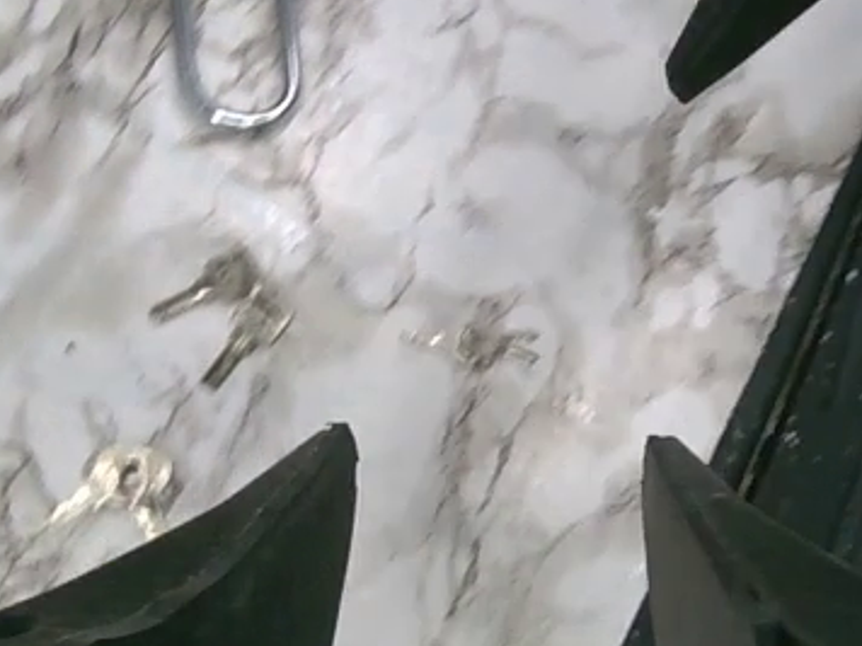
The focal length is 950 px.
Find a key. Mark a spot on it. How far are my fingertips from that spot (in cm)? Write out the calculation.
Where the fingertips would meet: at (498, 460), depth ≈ 14.9 cm
Key: at (228, 279), depth ≈ 35.3 cm
Ahead = object depth - fingertip depth = 35.3 - 14.9 = 20.4 cm
Right of the fingertips ≈ -10.9 cm
Down from the fingertips ≈ -4.2 cm
Distance = sqrt(ahead^2 + right^2 + down^2) = sqrt(20.4^2 + (-10.9)^2 + (-4.2)^2) = 23.5 cm
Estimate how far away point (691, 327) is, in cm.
41.5
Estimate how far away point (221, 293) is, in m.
0.35
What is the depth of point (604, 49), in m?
0.43
